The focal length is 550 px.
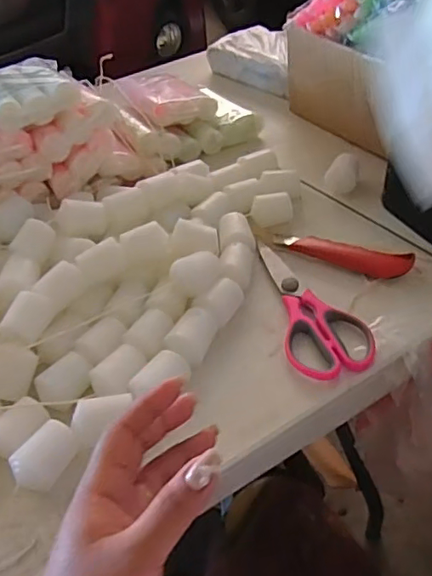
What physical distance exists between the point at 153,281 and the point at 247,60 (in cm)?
52.3

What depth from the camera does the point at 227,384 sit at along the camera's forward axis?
47.6 cm

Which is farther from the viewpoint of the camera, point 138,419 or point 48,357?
point 48,357

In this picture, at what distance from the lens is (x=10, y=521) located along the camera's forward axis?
16.27 inches

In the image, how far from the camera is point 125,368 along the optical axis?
474 mm

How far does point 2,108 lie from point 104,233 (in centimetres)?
18.6

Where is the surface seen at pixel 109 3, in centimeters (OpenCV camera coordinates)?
(-24.0, -64.0, 122.8)

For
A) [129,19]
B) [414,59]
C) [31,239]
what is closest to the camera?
[414,59]

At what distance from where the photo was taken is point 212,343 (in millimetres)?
505

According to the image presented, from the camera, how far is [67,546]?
255mm

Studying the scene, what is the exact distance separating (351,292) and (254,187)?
0.187 metres

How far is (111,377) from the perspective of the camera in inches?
18.60

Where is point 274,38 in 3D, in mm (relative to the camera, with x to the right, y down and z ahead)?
(101, -433, 945)

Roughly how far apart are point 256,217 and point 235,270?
0.104m

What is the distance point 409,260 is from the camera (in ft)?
1.806

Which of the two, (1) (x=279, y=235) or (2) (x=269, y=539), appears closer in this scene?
(2) (x=269, y=539)

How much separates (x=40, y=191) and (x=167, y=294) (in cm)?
25.8

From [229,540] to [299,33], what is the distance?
0.643 meters

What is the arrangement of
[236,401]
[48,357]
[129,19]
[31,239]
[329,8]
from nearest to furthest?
[236,401]
[48,357]
[31,239]
[329,8]
[129,19]

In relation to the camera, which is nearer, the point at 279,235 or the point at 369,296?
the point at 369,296

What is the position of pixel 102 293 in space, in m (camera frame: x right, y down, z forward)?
(-0.114, 0.006, 0.554)

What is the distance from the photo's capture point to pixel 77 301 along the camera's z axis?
0.545m

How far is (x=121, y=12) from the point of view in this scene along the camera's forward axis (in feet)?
4.170
